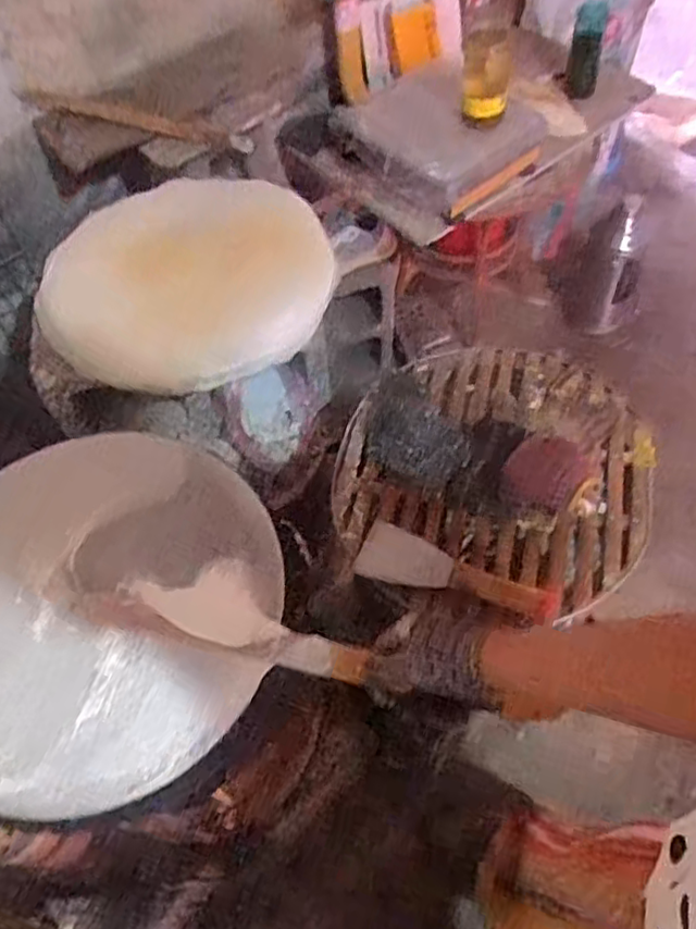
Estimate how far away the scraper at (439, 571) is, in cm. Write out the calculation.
Edges: (362, 544), (558, 609)
Physical size ≈ 23.6 cm
Size in the image = √((558 - 362)² + (609 - 544)²) = 206 px
Focal length ≈ 690 px
Depth = focal length × physical size / size in the image = 690 × 23.6 / 206 = 79.0 cm
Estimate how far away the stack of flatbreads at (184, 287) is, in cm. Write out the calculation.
Edges: (39, 286), (334, 286)
Physical size ≈ 39.3 cm
Size in the image = 334 - 39 = 295 px
Depth = focal length × physical size / size in the image = 690 × 39.3 / 295 = 91.9 cm
